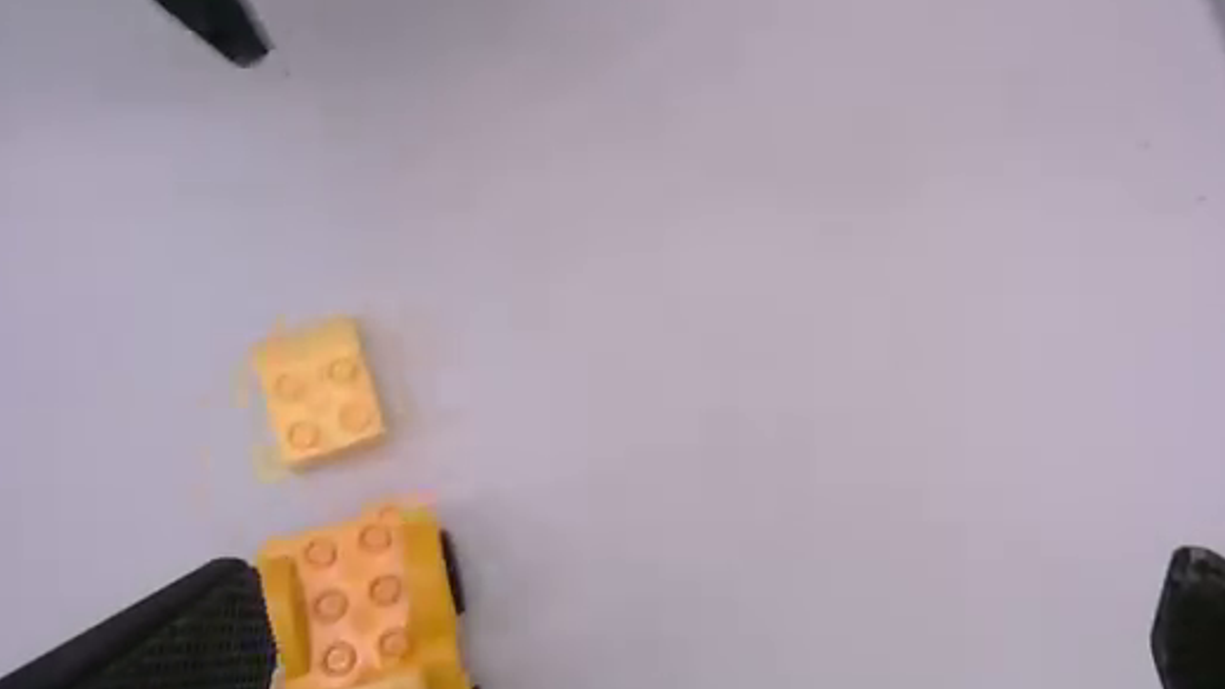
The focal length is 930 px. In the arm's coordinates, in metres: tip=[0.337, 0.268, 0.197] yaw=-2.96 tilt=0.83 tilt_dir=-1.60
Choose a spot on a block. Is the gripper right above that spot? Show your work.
Block: pixel (315, 376)
Spot straight below the gripper: (564, 612)
Error right in the picture ≈ -0.086 m
Error up in the picture ≈ 0.074 m
Picture right, in the arm's axes = (cos(yaw), sin(yaw)) = (cos(-2.96), sin(-2.96)) = (-0.984, -0.181)
Picture up, in the arm's axes = (-sin(yaw), cos(yaw)) = (0.181, -0.984)
Move = error right × picture right + error up × picture up = -0.086 × (-0.984, -0.181) + 0.074 × (0.181, -0.984) = (0.098, -0.057) m
Target = tip + move = (0.337, 0.268) + (0.098, -0.057) = (0.435, 0.211) m
Length of the move = √(0.098² + (-0.057)²) = 0.113 m
Lined up (within 0.02 m)? 0.113 ≥ 0.02, so no
